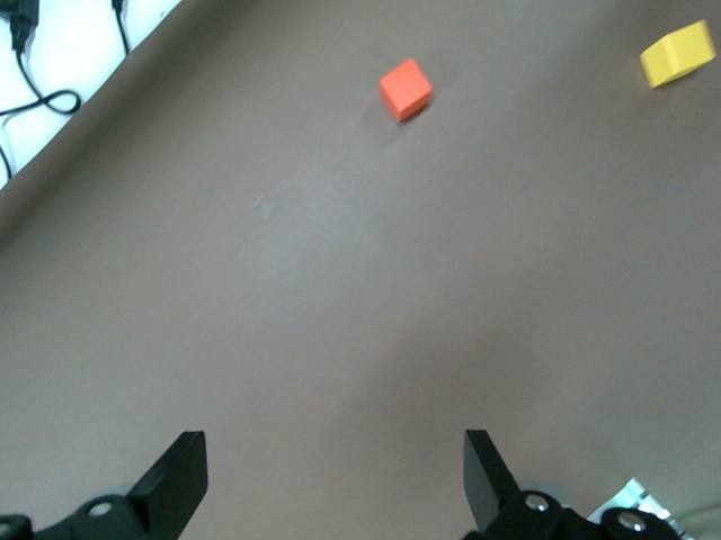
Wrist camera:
What is the depth value of the point at (607,54)?
That's 58.4 cm.
Quick one: depth of the point at (420,154)?
Roughly 59.9 cm.
What distance is the point at (629,237) from the camera at?
That's 59.7 cm.
What's the straight distance from the point at (603,326) over to the point at (512,152)?
It comes to 27.4 cm.
From the camera, how far is the point at (512,152)?
Somewhere near 59.5 cm.
What's the camera's distance to the point at (603,326)?
I'd estimate 60.5 cm.
